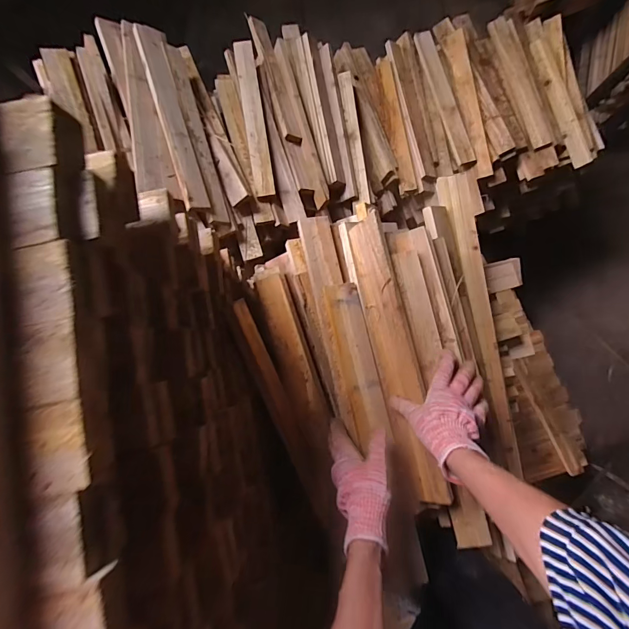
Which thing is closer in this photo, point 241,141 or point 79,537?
point 79,537

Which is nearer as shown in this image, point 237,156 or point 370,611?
point 370,611

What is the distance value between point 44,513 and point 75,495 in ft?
0.067

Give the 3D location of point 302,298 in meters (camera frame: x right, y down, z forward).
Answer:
(-0.022, -0.029, 0.635)

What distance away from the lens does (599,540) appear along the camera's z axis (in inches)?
10.09

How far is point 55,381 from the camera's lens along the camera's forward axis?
0.716 feet

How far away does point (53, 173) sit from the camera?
0.775 feet

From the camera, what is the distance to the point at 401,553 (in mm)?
525

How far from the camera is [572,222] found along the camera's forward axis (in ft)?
6.010

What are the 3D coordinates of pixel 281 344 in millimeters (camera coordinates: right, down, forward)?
(-57, 53, 618)

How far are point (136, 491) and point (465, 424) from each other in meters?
0.394

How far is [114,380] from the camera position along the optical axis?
26.1 cm

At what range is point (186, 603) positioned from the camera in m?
0.287

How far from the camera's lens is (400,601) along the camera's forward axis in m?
0.789

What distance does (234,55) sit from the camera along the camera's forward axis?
1067mm

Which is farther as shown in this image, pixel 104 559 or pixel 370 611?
pixel 370 611

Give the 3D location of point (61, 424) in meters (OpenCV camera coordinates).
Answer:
(-0.152, 0.066, 0.214)

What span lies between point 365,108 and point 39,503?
1.254m

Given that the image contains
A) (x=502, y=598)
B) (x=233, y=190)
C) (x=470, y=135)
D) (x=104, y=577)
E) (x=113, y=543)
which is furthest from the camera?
(x=470, y=135)

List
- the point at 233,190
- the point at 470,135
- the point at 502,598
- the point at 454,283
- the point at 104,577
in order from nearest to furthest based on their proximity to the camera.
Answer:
the point at 104,577 < the point at 502,598 < the point at 454,283 < the point at 233,190 < the point at 470,135

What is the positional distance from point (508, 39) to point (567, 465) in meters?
1.621

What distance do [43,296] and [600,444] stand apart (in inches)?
92.28

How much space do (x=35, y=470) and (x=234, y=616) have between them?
0.260m
